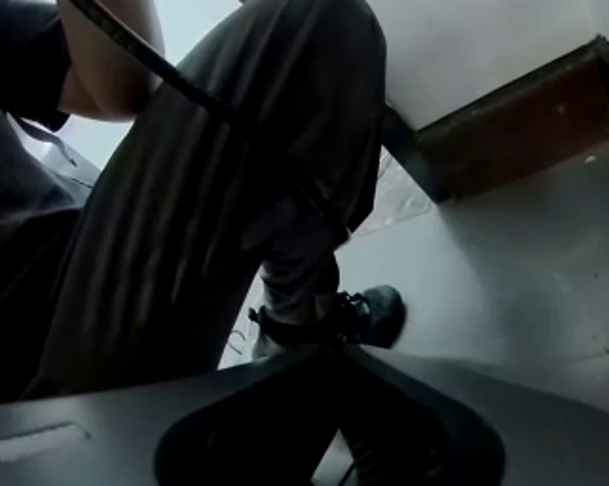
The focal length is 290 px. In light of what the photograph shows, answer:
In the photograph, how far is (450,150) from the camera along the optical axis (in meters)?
0.398

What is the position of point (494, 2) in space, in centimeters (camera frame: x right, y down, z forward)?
(22.6, -29.0, 22.8)

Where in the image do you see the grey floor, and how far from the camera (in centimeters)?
[554, 280], 27.6 centimeters

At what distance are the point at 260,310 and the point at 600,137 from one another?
22.88 inches

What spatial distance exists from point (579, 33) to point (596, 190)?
0.707ft

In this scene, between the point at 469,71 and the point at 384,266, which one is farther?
the point at 384,266

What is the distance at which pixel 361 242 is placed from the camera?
62.4 cm

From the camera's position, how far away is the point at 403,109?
0.391 meters

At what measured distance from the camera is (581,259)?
10.13 inches

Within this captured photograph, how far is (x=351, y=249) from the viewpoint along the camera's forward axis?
0.637m

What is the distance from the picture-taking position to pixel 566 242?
0.281 m

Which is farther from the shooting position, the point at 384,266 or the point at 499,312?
the point at 384,266

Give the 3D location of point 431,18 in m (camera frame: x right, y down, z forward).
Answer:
(0.157, -0.286, 0.274)

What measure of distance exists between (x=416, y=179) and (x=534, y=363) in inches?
13.34

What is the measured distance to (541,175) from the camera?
35.0 cm

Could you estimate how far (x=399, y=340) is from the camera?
417mm

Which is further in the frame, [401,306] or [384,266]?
[384,266]

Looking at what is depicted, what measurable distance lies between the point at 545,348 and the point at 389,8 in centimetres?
45.9
